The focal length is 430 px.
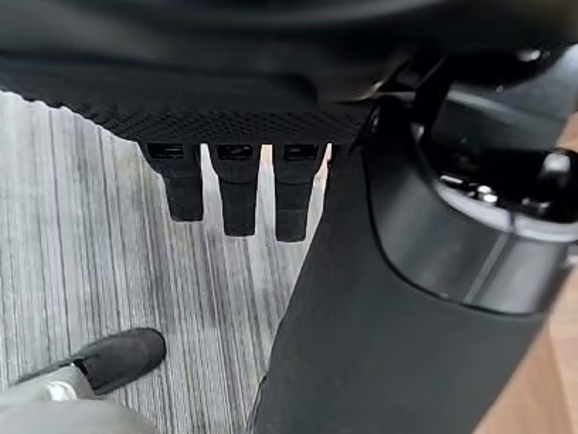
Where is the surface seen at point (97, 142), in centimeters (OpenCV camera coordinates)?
(-26.7, -10.3, 59.2)

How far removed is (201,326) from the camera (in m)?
0.595

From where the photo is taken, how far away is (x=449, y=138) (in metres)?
0.055

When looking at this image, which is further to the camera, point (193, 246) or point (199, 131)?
point (193, 246)

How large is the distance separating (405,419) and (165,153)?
0.096m

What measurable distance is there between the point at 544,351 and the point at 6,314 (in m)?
0.771

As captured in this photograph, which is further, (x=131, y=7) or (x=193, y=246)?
(x=193, y=246)

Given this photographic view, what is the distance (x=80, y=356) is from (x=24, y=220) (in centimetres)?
18.7

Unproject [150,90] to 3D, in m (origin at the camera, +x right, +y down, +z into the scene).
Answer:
(-0.018, -0.017, 0.056)

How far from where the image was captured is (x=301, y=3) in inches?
1.72

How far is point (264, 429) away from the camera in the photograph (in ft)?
0.299

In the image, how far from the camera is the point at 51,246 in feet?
1.801

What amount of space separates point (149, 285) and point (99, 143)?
20.8cm

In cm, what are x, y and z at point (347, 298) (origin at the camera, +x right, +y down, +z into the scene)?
(0.8, 1.2, 6.3)

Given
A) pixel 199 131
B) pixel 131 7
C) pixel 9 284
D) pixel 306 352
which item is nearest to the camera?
pixel 131 7

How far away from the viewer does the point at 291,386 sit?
0.080 m

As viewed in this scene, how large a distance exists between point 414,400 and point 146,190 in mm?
586

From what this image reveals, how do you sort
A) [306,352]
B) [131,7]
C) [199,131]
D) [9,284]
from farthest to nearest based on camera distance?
[9,284] > [199,131] > [306,352] > [131,7]

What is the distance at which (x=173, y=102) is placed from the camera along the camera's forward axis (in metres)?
0.060

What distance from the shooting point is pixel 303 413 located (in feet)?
0.252

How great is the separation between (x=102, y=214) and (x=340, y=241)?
0.577 m

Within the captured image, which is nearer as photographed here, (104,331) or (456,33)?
(456,33)

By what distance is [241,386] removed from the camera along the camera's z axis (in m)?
0.598
